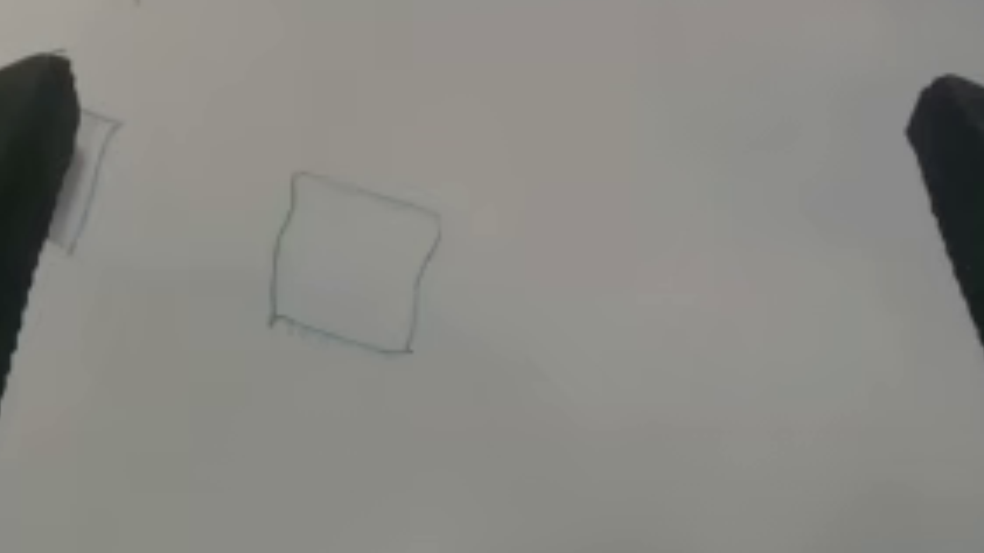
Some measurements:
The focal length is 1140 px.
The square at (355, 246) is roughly 4.7 cm across.
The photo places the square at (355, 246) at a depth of 36.7 cm.
